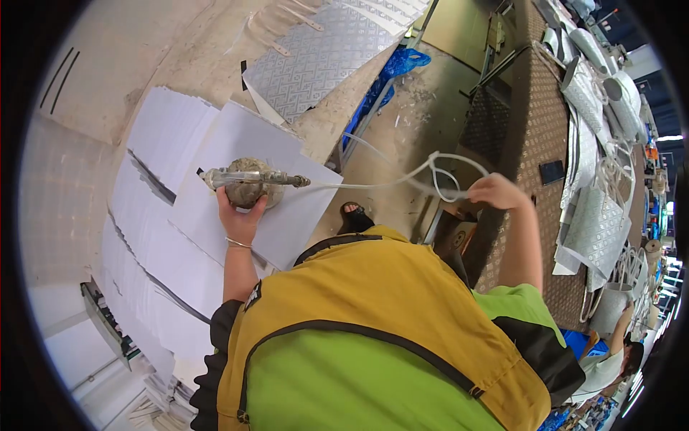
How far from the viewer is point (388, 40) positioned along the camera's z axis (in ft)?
1.668

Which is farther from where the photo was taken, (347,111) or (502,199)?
(347,111)

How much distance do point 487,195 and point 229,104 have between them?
66.1 cm

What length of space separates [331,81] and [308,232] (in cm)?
40.2

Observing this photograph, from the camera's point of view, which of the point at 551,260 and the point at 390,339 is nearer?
the point at 390,339

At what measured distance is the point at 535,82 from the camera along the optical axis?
55.2 cm

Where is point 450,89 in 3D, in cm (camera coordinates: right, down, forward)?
(66.4, -84.7, 126.6)

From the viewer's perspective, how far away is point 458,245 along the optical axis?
1.002m

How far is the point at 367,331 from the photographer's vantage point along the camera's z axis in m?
0.177

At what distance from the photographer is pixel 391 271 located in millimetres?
224

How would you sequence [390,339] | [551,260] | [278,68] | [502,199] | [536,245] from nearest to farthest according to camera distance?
1. [390,339]
2. [536,245]
3. [502,199]
4. [278,68]
5. [551,260]

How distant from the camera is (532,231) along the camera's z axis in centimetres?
31.0

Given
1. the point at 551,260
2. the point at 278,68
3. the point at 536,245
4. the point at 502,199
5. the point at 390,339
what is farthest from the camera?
the point at 551,260

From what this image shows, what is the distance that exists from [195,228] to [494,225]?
89.1 cm

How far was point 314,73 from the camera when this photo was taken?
514mm

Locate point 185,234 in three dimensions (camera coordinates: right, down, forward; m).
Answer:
(-0.475, 0.064, 0.481)

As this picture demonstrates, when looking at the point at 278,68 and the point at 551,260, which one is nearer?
the point at 278,68

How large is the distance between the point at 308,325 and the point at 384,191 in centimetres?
112.2

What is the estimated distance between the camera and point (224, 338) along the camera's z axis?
21.7 cm

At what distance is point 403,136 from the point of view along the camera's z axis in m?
1.257

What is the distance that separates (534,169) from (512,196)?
392 millimetres

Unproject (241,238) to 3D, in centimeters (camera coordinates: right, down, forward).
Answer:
(-21.8, 5.2, 38.1)

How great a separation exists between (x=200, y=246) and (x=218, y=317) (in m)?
0.356
